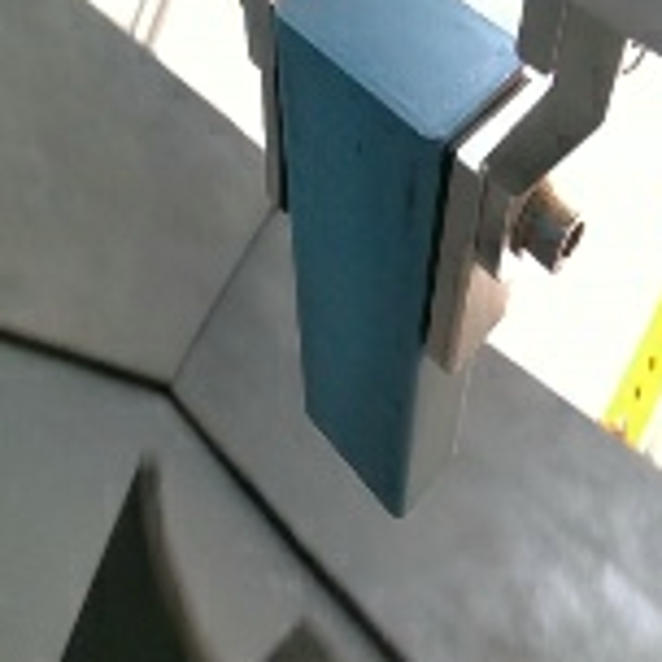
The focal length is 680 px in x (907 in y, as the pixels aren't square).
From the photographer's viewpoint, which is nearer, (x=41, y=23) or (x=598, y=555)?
(x=598, y=555)

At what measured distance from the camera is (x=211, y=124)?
601mm

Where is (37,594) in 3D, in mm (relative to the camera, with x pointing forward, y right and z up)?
(242, -106, -71)

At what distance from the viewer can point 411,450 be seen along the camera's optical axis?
0.16 m

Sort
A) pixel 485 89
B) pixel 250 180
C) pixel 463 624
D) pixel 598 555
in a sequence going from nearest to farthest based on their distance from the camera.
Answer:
pixel 485 89
pixel 463 624
pixel 598 555
pixel 250 180

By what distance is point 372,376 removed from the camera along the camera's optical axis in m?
0.15

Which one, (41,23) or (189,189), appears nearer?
(41,23)

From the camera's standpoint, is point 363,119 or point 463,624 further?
point 463,624

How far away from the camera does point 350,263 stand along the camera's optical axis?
0.463 ft

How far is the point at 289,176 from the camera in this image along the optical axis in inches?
5.69

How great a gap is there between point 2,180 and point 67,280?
0.195 ft

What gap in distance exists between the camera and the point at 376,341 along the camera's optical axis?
0.480ft

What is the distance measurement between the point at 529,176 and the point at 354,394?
71 millimetres

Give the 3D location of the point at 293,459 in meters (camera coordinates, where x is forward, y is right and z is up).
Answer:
(0.452, -0.025, -0.064)

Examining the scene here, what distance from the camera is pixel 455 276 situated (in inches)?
4.63

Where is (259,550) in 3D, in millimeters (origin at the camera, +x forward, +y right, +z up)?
(388, -41, -95)

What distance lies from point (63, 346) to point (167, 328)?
0.09 metres

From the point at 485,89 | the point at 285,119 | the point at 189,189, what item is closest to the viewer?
the point at 485,89

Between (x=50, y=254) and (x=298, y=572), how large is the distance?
21.9cm

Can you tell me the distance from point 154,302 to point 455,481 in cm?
23.8

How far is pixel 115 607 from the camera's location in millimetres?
168

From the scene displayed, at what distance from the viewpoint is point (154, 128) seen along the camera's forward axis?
1.770 feet

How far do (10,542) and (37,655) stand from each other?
0.169 feet
